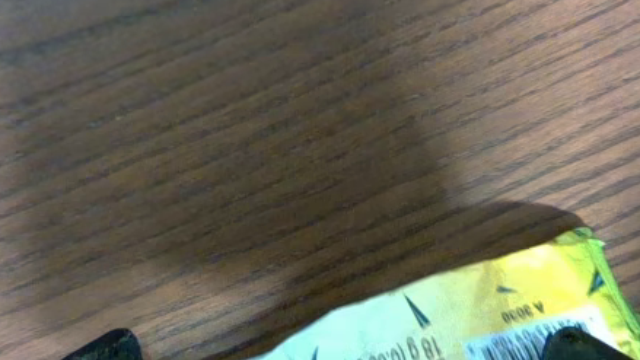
am i right that point column 627, row 347 is further from camera than point column 19, row 225
Reply YES or NO.
Answer: NO.
distance from camera to point column 541, row 302? No need to be exact. Tell me briefly.
Answer: In camera coordinates, point column 541, row 302 has a depth of 10cm.
Give me the depth of point column 270, row 50. No need to be exact. Tell me briefly.
Answer: Relative to the camera, point column 270, row 50 sits at a depth of 12cm.
Estimate the camera's range to point column 529, row 69. No need to be exact. Tell me briefly.
Answer: Looking through the camera, point column 529, row 69 is about 12cm away.
Does point column 76, row 25 sit beyond the 20cm mark from the camera? Reply YES or NO.
Answer: NO.
how far away is point column 76, row 25 from point column 541, row 302
No need to be exact. Tell me briefly.
Answer: The distance from point column 541, row 302 to point column 76, row 25 is 13cm.
